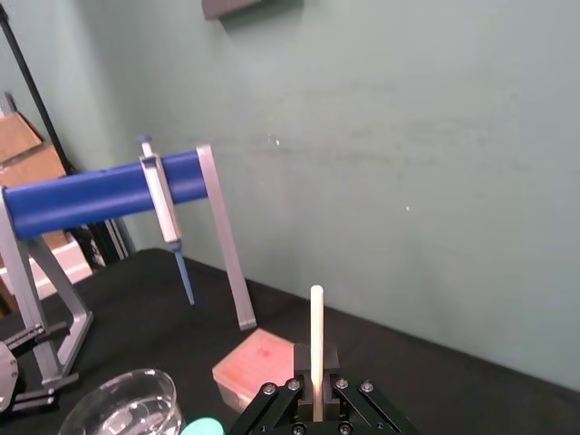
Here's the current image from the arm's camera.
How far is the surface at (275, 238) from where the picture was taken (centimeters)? Estimated at 102.4 centimeters.
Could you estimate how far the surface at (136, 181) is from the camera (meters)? Close to 0.497 meters.
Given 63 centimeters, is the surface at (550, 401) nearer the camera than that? yes
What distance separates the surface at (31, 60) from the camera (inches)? Approximately 61.4 inches.
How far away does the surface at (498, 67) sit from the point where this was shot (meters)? 0.535 meters from the camera.
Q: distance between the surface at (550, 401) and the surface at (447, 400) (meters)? Estimated: 0.102 meters.
